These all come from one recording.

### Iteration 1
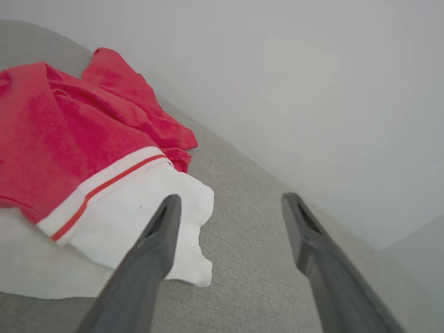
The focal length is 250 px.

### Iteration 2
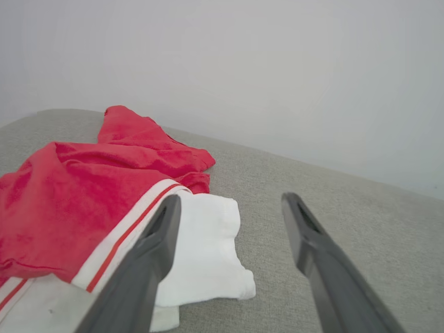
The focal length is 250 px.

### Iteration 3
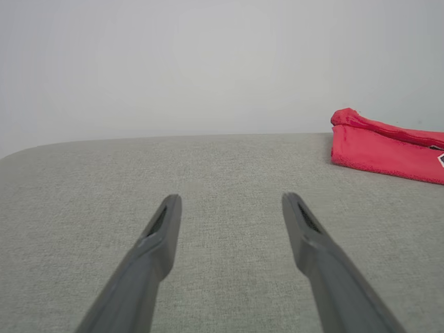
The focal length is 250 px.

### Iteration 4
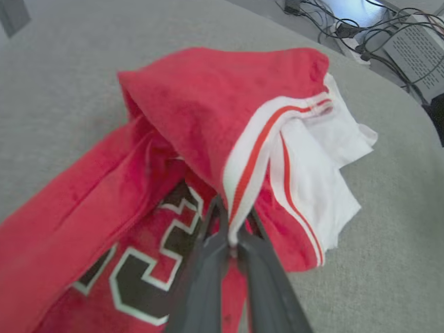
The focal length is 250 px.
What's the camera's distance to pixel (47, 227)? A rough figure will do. 5 inches
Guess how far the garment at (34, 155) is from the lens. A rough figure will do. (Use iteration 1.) 6 inches
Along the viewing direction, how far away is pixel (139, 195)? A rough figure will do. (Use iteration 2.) 9 inches
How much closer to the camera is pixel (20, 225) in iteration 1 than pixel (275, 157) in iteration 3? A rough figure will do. 7 inches
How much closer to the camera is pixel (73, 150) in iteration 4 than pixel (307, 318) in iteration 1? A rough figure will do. 3 inches
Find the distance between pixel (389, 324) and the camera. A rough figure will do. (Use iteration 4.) 7 inches
